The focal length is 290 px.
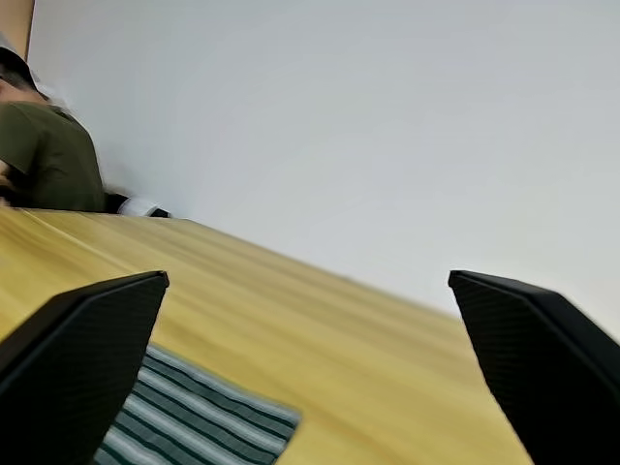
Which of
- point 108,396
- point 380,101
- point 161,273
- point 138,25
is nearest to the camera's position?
point 108,396

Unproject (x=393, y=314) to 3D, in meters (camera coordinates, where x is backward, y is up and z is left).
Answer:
(-0.656, -0.143, -0.183)

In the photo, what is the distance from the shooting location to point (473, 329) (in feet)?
0.277

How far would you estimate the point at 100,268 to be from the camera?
21.12 inches

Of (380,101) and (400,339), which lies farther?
(380,101)

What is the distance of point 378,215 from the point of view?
808 millimetres

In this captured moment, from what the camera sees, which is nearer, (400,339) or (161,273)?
(161,273)

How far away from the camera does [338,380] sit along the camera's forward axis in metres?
0.387

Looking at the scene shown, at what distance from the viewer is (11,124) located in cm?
76.5

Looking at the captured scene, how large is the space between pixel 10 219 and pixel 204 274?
0.468m

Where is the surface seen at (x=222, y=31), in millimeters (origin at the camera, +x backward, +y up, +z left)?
(-942, 701, 287)

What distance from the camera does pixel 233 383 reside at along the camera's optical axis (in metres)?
0.337

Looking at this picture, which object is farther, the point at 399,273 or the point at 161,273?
the point at 399,273

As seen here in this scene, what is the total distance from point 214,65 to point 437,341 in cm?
105.6

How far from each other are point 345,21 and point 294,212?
522 millimetres

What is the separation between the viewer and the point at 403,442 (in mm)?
308

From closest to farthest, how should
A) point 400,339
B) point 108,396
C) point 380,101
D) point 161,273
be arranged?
point 108,396 → point 161,273 → point 400,339 → point 380,101

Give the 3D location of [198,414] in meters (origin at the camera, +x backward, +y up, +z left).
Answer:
(-0.282, -0.157, 0.109)

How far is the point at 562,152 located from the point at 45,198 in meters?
1.345

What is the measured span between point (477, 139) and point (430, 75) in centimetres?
18.9

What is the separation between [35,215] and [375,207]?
863 millimetres

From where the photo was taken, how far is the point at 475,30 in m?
0.645

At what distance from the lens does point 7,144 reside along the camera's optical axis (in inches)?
30.12
